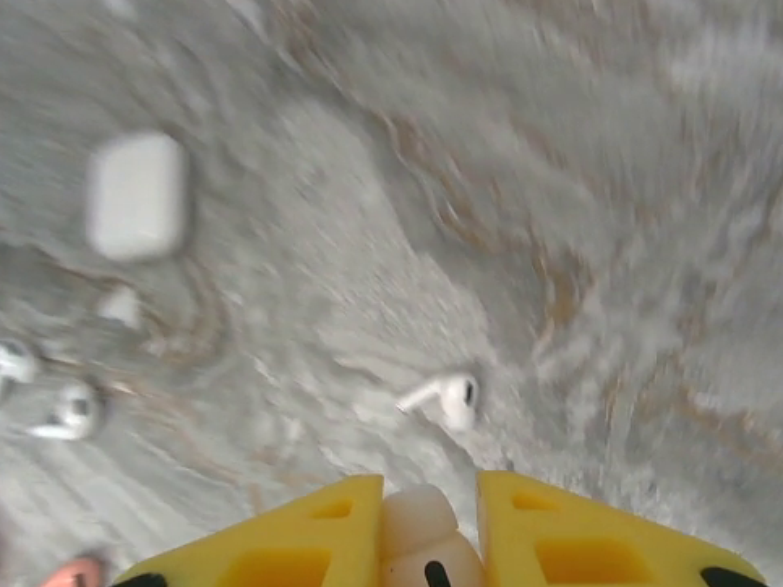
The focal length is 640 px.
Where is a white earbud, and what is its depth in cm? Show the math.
Position in the image: (75, 417)
Endpoints: (55, 438), (95, 391)
Span in the image = sqrt((95 - 55)**2 + (438 - 391)**2) = 62 px
Physical span ~ 2.7 cm
Depth = focal length * physical span / span in the image = 640 * 2.7 / 62 = 27.9 cm
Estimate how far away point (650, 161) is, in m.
0.263
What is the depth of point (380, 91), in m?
0.298
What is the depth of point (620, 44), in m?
0.281
